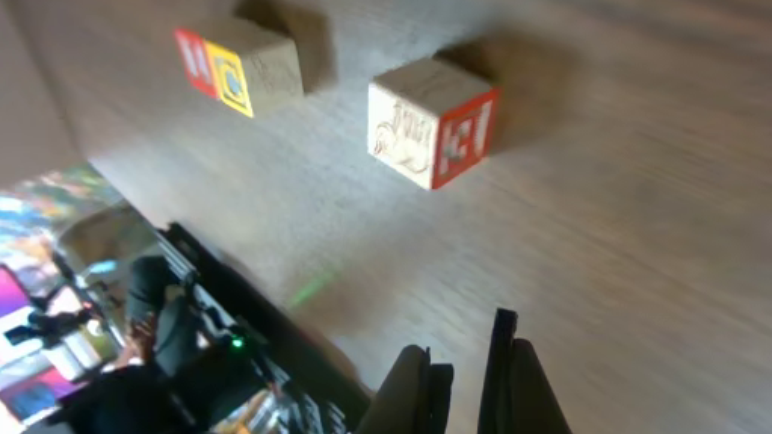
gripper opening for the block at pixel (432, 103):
1.8 in
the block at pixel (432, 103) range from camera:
5.9 in
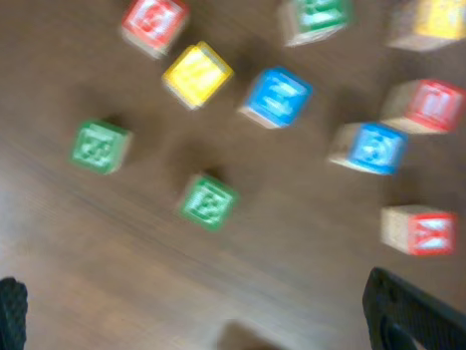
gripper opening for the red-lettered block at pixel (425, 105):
1.5 in
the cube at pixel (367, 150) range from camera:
8.9 in
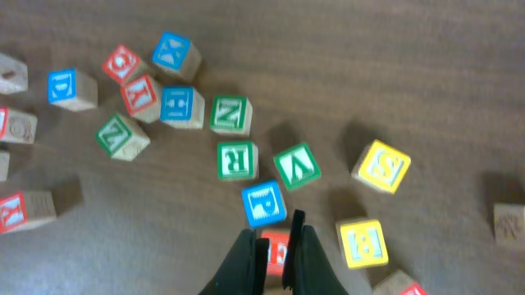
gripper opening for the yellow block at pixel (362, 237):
1.2 in
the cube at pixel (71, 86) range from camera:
10.2 in
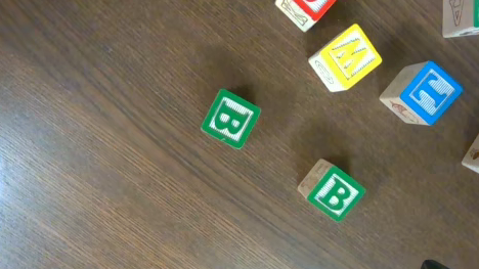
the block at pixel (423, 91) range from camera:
8.4 in
